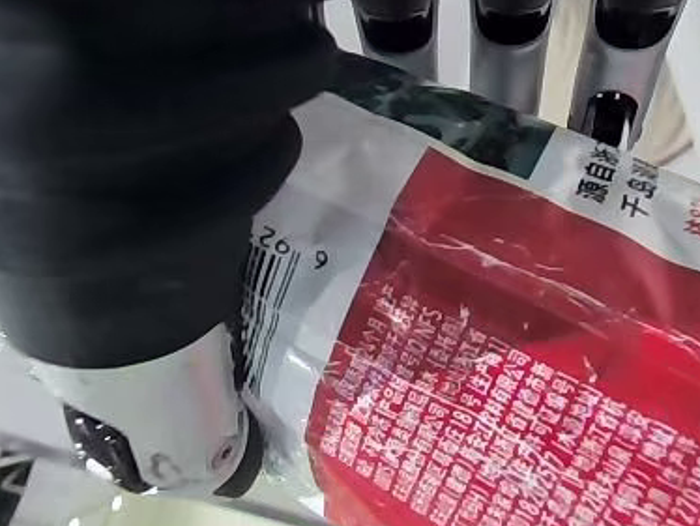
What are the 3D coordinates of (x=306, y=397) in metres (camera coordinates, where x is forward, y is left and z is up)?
(0.083, 0.006, -0.019)

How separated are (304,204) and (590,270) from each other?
0.04 m

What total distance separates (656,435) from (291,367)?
50mm

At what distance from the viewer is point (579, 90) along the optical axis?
128 millimetres

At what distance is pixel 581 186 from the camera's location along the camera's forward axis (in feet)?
0.27

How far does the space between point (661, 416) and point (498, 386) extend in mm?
21

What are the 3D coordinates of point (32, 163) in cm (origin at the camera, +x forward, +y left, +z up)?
(5.0, 2.6, 0.8)

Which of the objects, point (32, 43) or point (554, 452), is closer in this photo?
point (32, 43)

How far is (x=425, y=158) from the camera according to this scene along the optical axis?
8.5cm

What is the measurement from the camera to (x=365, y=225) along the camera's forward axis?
80 millimetres

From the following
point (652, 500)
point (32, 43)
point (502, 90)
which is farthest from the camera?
point (502, 90)

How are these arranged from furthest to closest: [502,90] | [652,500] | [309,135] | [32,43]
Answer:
[502,90] > [309,135] > [652,500] > [32,43]

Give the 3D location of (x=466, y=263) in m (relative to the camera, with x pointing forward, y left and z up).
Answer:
(0.076, -0.016, 0.000)

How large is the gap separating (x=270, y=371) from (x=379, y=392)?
0.02 meters

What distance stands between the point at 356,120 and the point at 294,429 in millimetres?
48

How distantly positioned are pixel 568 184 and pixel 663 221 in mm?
15

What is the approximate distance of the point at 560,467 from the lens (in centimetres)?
7.0

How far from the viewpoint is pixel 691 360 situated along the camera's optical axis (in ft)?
0.22

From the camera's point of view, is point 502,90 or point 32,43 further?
point 502,90

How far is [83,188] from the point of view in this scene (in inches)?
2.13

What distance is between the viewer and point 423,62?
0.13 metres

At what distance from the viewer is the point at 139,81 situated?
4.8 centimetres

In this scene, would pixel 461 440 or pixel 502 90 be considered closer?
pixel 461 440
